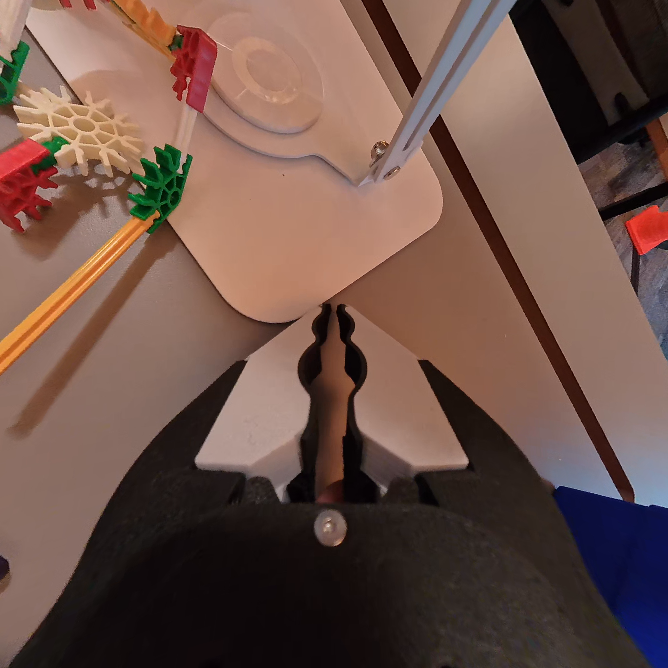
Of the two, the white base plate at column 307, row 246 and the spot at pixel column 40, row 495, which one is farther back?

white base plate at column 307, row 246

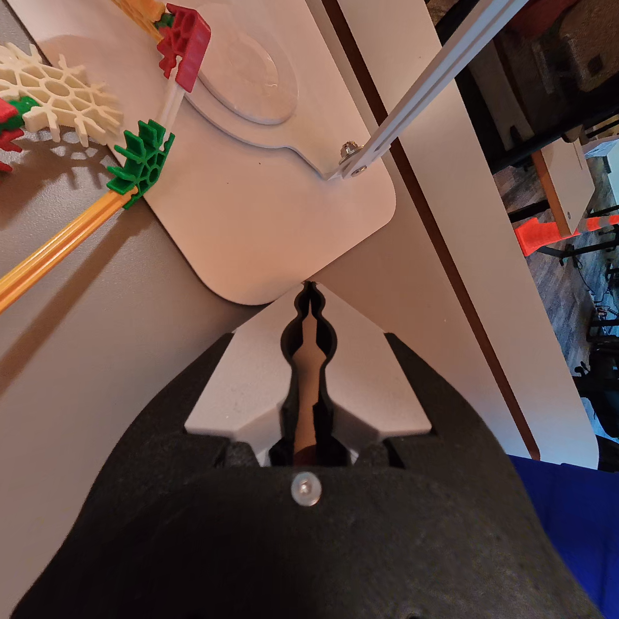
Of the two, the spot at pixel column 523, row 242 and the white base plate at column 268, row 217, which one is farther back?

spot at pixel column 523, row 242

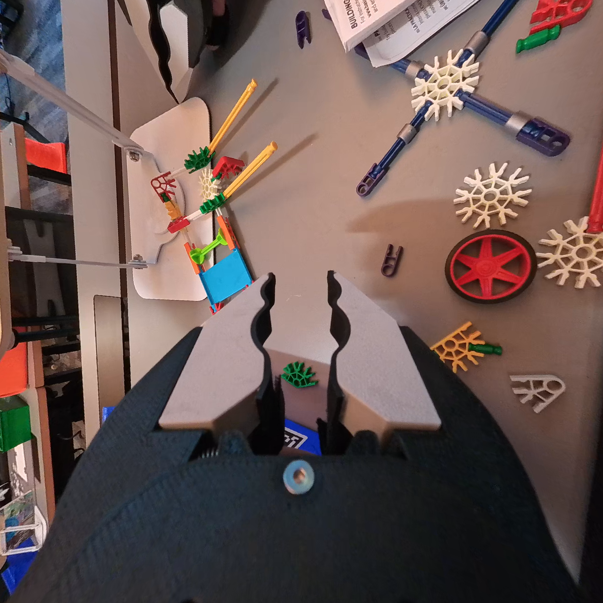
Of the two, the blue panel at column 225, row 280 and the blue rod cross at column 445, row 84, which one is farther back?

blue panel

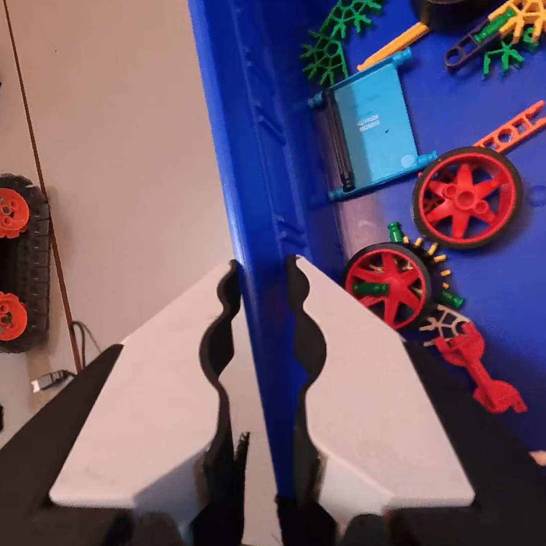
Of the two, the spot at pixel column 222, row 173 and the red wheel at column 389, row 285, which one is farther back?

red wheel at column 389, row 285

